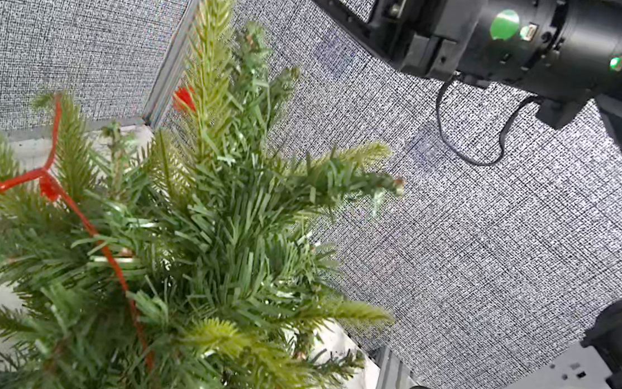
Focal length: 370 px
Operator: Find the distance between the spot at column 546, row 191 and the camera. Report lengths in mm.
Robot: 682 millimetres, roughly.
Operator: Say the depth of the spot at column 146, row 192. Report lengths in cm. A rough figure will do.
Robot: The depth is 17 centimetres.
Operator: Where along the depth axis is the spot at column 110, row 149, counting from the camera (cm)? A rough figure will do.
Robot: It's 15 centimetres away.
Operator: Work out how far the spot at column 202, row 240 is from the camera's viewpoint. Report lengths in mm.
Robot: Approximately 161 millimetres.
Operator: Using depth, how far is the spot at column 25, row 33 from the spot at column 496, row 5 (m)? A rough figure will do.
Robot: ~0.58 metres
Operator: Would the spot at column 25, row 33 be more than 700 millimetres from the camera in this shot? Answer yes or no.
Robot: No
